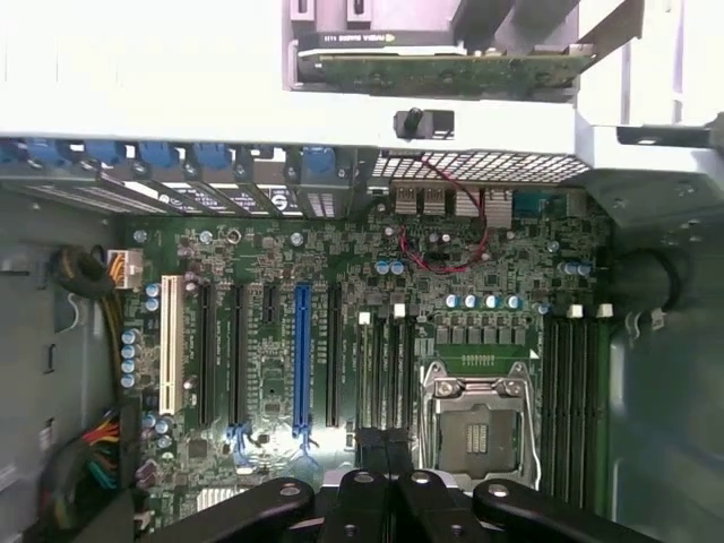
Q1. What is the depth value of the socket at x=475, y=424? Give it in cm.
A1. Roughly 29.4cm

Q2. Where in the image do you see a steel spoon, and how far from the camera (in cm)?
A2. No steel spoon visible

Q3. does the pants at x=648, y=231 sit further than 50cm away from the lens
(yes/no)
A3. Not in this picture

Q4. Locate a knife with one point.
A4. No knife in view

